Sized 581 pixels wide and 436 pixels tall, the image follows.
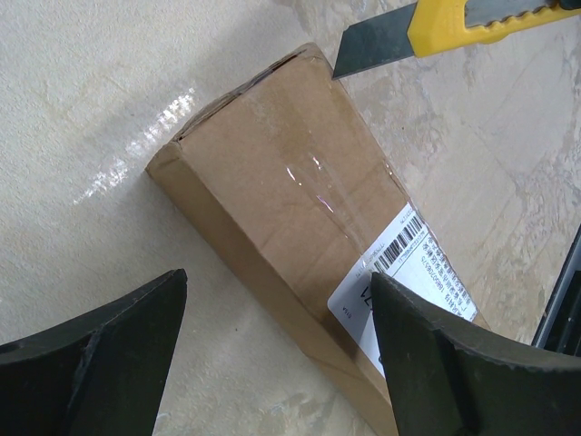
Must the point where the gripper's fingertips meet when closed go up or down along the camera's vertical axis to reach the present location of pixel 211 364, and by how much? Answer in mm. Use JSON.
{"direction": "down", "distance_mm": 52}

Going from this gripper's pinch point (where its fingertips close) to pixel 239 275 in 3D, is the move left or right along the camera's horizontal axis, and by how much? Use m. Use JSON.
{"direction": "left", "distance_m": 0.021}

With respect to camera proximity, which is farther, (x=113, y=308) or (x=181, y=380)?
(x=181, y=380)

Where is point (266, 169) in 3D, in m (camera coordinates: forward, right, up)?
(0.126, -0.011, 0.018)

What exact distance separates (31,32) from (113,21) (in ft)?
0.110

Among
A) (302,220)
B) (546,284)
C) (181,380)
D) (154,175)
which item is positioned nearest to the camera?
(302,220)

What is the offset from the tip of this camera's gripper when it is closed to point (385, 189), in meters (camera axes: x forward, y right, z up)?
(0.008, 0.047, 0.038)

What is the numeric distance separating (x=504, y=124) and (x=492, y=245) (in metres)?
0.110

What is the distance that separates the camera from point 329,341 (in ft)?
0.474

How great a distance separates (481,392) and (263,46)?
198mm

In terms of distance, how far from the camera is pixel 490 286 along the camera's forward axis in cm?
30.7

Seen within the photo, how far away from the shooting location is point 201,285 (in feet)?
0.606

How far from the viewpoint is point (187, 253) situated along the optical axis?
181 millimetres

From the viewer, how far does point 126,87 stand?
16.7 cm

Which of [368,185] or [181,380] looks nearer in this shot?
[368,185]

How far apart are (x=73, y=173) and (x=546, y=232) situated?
1.325 ft

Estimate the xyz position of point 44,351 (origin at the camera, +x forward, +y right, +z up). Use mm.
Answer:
(69, -50, -26)

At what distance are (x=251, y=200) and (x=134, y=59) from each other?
105 millimetres

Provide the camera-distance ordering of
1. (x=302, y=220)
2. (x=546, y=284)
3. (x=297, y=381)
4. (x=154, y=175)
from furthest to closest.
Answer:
(x=546, y=284) → (x=297, y=381) → (x=154, y=175) → (x=302, y=220)

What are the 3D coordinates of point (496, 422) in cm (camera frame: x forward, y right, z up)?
(6.0, 3.4, -3.5)

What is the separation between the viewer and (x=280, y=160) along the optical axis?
12.9cm

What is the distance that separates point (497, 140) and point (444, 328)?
0.283 meters

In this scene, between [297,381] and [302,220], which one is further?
[297,381]

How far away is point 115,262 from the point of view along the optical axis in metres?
0.166

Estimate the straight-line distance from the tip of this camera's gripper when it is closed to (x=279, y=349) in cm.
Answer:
7.7

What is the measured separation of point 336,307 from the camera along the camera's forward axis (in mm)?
141

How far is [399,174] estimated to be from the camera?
0.253 meters
